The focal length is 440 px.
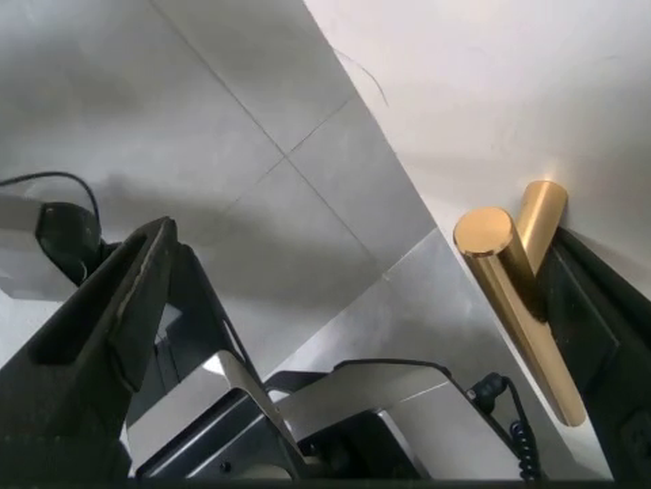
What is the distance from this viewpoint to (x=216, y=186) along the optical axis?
25.32 inches

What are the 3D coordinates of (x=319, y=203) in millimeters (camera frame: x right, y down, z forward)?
(-10, -68, 729)

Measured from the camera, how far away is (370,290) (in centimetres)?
94.1

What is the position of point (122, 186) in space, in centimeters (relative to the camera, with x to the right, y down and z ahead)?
(-27.5, -7.8, 59.4)

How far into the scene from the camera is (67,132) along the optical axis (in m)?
0.527

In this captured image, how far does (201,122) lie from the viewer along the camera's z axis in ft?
1.897

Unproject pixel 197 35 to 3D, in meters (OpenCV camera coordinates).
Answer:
(-0.150, -0.244, 0.513)

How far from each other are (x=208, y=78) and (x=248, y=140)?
10.1 centimetres

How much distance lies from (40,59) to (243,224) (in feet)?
1.110

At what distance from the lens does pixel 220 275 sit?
0.747 metres

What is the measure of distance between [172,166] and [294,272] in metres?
0.303

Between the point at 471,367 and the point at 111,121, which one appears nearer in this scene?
the point at 111,121

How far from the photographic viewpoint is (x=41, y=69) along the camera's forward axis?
479 millimetres

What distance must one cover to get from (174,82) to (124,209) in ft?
0.645

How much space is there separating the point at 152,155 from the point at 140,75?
4.13 inches

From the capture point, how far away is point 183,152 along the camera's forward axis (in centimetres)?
59.5

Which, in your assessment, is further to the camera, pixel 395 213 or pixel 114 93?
pixel 395 213

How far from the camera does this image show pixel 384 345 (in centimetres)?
89.7

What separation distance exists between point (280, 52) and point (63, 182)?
1.068ft

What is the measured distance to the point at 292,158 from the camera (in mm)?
660
